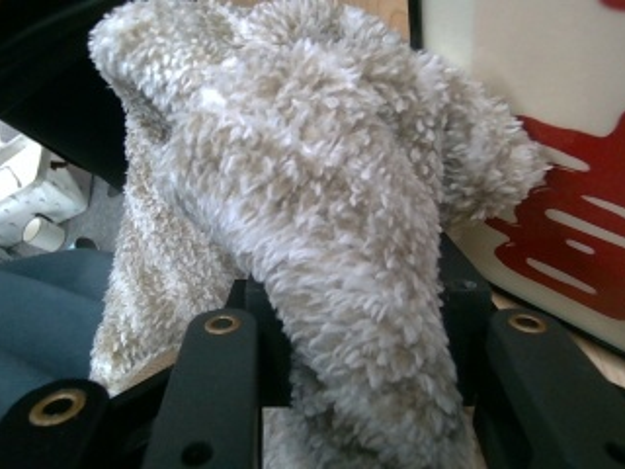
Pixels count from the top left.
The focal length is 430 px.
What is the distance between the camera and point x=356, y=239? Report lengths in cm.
approx. 7.1 cm
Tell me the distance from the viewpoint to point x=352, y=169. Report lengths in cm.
approx. 7.3 cm
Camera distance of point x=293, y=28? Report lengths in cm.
approx. 8.8 cm
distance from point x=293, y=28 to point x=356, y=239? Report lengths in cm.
approx. 4.8 cm
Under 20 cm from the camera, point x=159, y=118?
yes
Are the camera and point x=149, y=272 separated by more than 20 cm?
no
